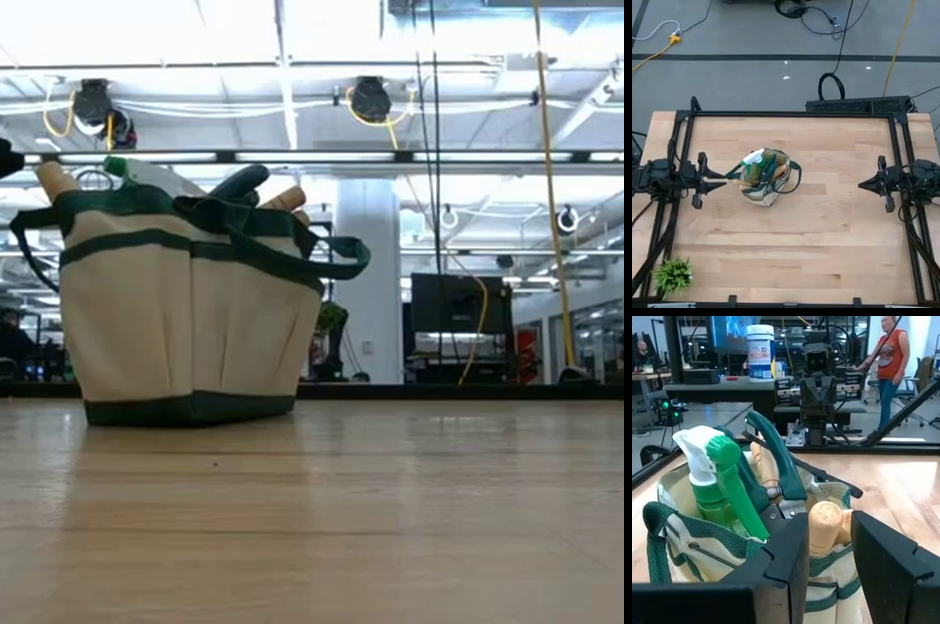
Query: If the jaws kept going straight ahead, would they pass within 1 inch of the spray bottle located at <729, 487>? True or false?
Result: false
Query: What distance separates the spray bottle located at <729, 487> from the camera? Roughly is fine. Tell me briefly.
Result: Somewhere near 7 inches.
